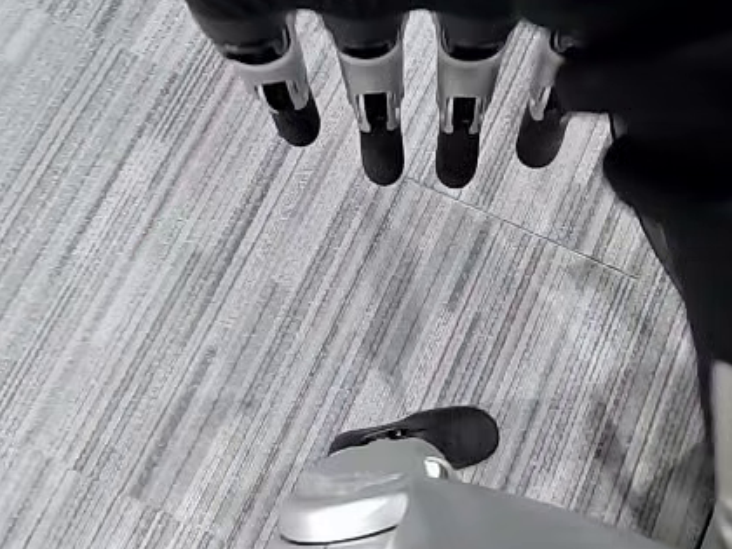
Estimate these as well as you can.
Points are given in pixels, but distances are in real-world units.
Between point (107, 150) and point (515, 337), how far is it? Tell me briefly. The 3D distance between point (515, 337) and point (107, 150) comes to 51.5 cm.
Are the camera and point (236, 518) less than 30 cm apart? No
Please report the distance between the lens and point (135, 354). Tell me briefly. Along the camera's viewing axis, point (135, 354) is 61.7 cm out.
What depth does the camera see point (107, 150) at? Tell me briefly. The camera is separated from point (107, 150) by 66.5 cm.
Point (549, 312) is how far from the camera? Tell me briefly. The range from the camera to point (549, 312) is 60.6 cm.
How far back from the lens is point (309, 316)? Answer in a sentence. From where the picture was taken, point (309, 316) is about 61.2 cm away.
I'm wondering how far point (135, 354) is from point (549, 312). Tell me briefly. The straight-line distance between point (549, 312) and point (135, 354) is 45.9 cm.
